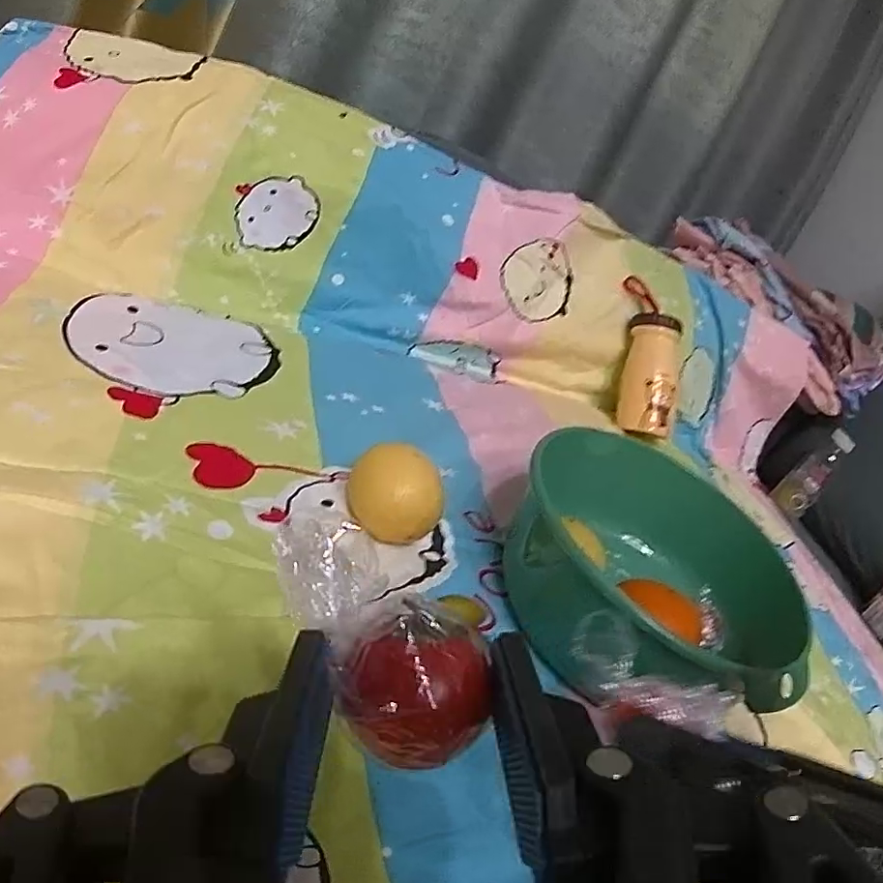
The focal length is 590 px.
The real-world width of the wrapped red apple is close to 0.032 m.
The wrapped red apple has a depth from the camera of 0.105 m.
